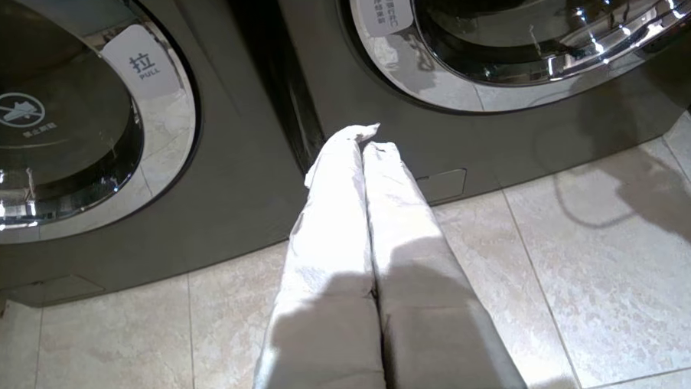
<question>please estimate depth for pixel (115, 149)
In centimetres, please. A rough figure will do.</question>
<answer>67 centimetres</answer>
<question>What's the range from the camera to pixel (303, 120), in centimetres? A rough figure will do.</question>
<answer>75 centimetres</answer>
<question>What is the distance between the camera and pixel (154, 317), in centimetres? A rough figure will do.</question>
<answer>105 centimetres</answer>
<question>Estimate the distance from the camera to pixel (569, 145). In centimetres, please. A rough figure will do.</question>
<answer>94 centimetres</answer>
